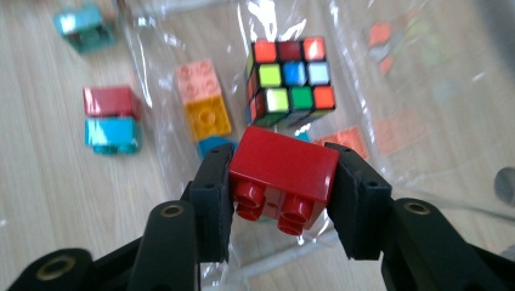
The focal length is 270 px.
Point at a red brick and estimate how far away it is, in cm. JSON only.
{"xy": [281, 173], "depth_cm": 7.1}
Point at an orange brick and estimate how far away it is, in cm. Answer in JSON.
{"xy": [208, 115], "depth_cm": 21.1}
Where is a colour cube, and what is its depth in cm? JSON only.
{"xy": [289, 83], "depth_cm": 18.8}
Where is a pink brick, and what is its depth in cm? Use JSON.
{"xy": [198, 78], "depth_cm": 21.2}
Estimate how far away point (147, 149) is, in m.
0.22
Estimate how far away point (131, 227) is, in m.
0.21
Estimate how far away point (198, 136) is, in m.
0.21
